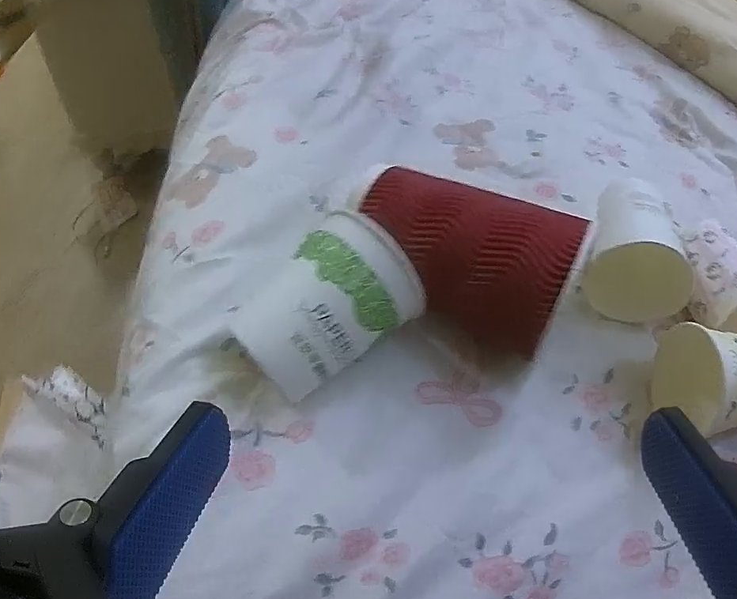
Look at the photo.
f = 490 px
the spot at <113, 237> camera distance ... 90.1 cm.
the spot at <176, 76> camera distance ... 51.2 cm.
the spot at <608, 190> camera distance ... 29.8 cm.
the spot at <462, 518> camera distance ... 21.9 cm.
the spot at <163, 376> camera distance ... 23.6 cm.
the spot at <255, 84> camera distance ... 36.8 cm.
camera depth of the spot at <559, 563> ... 20.5 cm.
